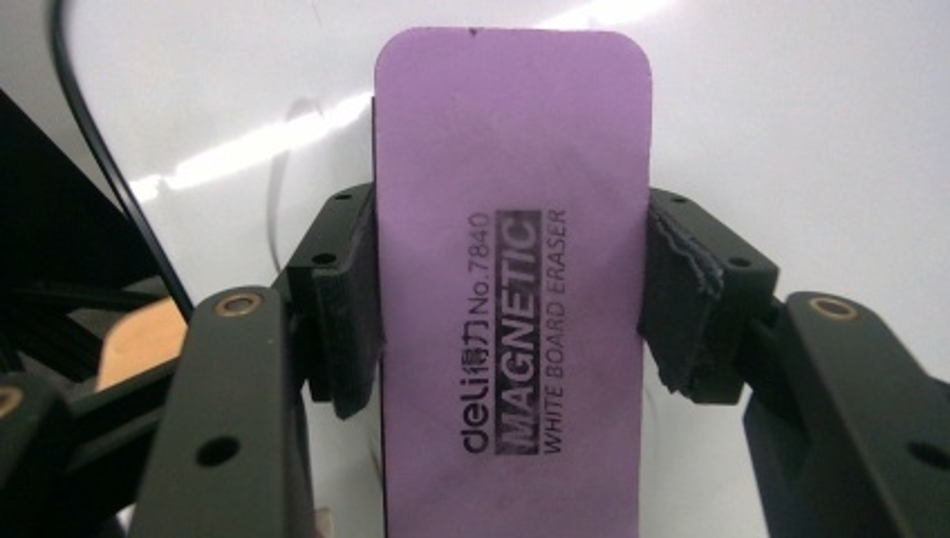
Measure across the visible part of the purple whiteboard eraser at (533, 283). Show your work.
Actual span ~ 5.3 cm
Opposite edges: (382, 283), (641, 283)
Apparent span = 641 - 382 = 259 px
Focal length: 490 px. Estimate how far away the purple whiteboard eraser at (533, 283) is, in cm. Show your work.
Depth = focal length * actual span / apparent span = 490 * 5.3 / 259 = 10.0 cm
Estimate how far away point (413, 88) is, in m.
0.091
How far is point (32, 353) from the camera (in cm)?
105.8
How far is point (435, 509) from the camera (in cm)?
10.2
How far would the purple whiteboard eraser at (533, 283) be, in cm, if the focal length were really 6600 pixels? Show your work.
Depth = focal length * actual span / apparent span = 6600 * 5.3 / 259 = 135.1 cm
